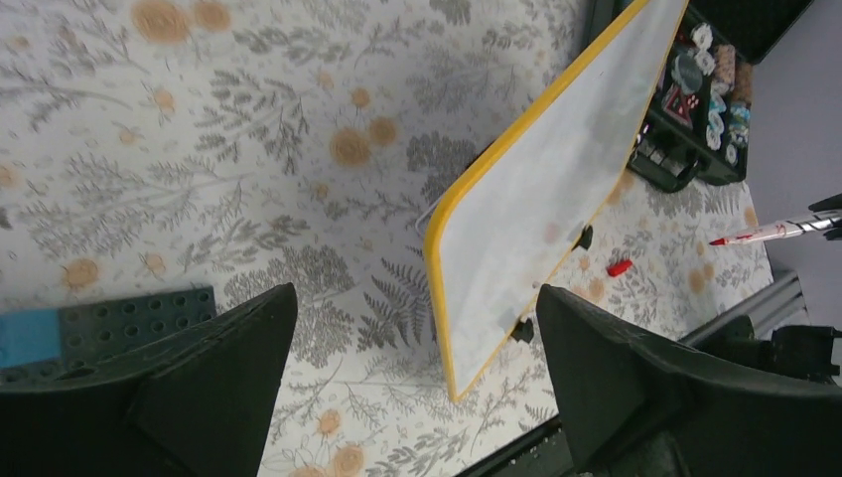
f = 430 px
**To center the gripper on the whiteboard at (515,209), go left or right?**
Right

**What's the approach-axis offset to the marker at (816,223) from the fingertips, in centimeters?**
7.1 cm

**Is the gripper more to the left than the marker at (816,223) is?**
Yep

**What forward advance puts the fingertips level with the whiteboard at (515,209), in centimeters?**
10.1 cm

